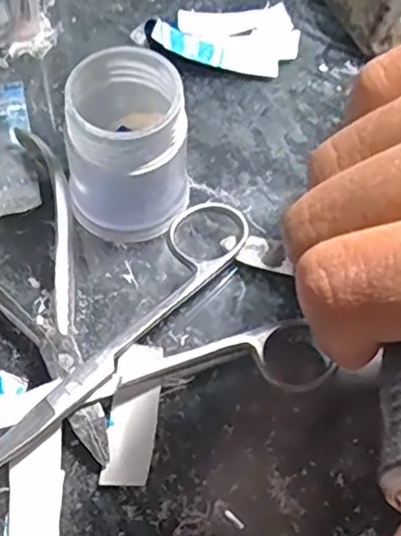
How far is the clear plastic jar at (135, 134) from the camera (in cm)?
21.9
